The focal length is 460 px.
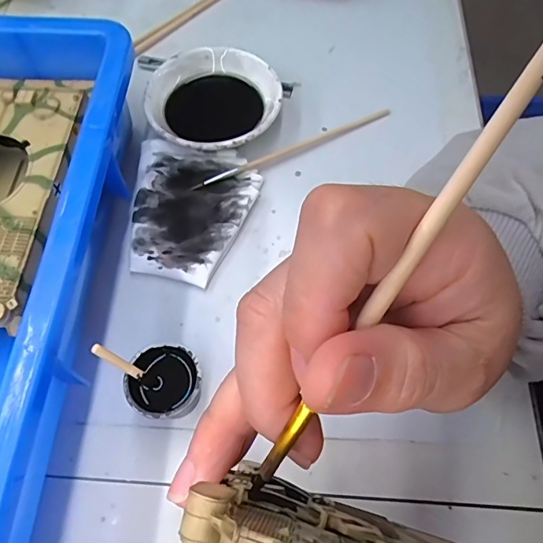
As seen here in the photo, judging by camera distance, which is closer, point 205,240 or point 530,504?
point 530,504

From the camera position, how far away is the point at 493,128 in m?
0.09

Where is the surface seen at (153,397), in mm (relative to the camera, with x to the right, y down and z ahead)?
(-60, 64, 234)

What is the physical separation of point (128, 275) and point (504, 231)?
0.21 meters

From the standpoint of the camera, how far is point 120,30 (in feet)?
0.93

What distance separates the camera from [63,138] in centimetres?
26.5

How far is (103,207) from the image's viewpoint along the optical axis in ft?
0.97

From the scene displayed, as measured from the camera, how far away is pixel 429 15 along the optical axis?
0.39 meters

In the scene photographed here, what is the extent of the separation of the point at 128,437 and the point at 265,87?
25.0 cm

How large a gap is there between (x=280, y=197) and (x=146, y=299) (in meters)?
0.11

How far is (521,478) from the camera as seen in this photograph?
0.782 feet

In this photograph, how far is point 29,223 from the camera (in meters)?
0.24

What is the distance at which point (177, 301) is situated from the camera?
0.28 meters

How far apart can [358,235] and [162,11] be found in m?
0.40

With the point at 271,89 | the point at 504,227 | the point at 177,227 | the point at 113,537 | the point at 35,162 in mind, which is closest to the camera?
the point at 504,227

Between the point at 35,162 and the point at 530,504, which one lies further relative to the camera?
the point at 35,162

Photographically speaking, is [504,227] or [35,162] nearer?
[504,227]

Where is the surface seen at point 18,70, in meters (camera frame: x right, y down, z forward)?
(-0.171, -0.136, 0.311)

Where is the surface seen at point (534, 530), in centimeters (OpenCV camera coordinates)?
(13.1, 12.8, 22.9)

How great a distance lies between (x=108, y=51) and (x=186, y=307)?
0.16m

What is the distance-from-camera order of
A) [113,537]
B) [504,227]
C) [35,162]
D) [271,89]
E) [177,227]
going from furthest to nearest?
[271,89]
[177,227]
[35,162]
[113,537]
[504,227]

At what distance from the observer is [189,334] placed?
0.896 feet

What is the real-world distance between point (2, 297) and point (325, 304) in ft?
0.61
